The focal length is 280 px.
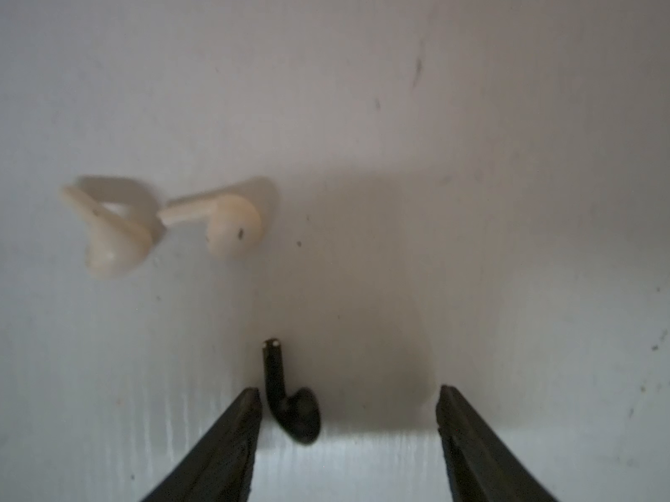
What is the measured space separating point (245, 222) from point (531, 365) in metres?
0.112

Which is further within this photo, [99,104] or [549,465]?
[549,465]

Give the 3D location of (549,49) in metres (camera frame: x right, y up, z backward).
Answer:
(0.074, 0.065, -0.091)

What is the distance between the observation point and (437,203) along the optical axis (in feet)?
0.312

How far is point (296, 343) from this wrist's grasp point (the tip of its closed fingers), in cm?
2.5

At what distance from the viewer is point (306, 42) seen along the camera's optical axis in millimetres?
88

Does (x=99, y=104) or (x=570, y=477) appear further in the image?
(x=570, y=477)

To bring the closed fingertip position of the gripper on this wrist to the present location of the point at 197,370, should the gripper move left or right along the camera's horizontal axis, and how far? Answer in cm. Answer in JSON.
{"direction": "left", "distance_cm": 5.0}

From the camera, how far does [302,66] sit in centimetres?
8.9

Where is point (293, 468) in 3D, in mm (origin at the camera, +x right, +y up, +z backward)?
(-15, -74, -105)

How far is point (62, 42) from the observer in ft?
0.279

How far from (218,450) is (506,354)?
0.097m

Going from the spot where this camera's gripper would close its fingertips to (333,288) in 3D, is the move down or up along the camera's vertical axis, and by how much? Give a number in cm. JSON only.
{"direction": "up", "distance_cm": 3.6}

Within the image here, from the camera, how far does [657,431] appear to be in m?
0.106

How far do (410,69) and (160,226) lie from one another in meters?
0.093

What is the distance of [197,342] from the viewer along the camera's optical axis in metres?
0.098

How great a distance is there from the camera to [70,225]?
0.296ft

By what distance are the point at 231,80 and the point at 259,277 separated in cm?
5.9

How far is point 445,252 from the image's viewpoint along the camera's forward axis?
0.319ft

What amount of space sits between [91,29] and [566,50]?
152 millimetres

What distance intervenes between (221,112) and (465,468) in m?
0.122

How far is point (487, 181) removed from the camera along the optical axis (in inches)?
3.73

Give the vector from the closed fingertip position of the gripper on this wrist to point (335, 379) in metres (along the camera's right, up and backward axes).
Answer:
(-0.004, 0.005, -0.007)

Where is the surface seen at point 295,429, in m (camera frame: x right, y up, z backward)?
(-0.014, -0.059, -0.102)
